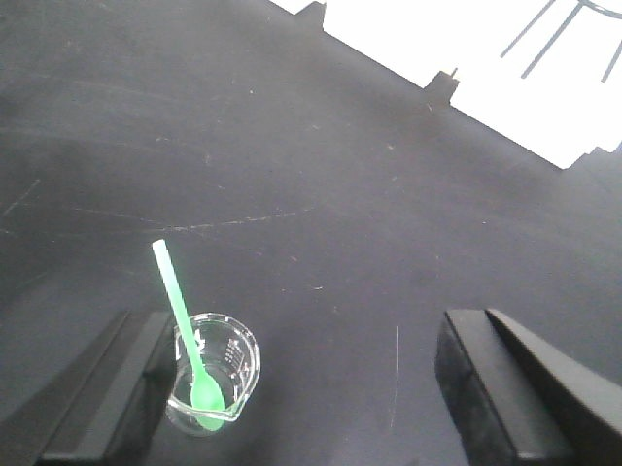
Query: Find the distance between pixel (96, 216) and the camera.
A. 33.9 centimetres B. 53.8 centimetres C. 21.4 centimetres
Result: A. 33.9 centimetres
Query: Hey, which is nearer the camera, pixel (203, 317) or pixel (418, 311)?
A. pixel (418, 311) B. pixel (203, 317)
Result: B. pixel (203, 317)
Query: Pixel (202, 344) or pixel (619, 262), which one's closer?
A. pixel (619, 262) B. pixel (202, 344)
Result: B. pixel (202, 344)
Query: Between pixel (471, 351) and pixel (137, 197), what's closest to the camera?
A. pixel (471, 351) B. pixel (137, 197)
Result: A. pixel (471, 351)
